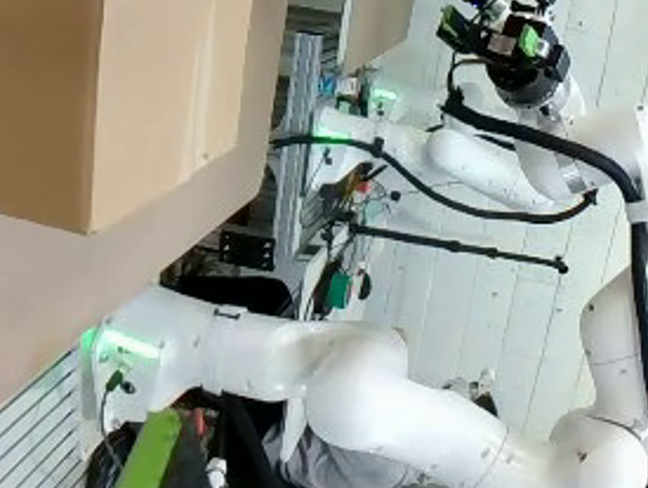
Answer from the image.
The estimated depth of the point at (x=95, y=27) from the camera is 43 cm.
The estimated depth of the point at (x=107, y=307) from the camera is 76 cm.
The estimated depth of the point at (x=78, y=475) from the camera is 108 cm.
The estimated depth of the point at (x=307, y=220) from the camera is 225 cm.
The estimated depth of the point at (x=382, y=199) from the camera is 285 cm.
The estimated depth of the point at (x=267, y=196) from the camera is 230 cm.
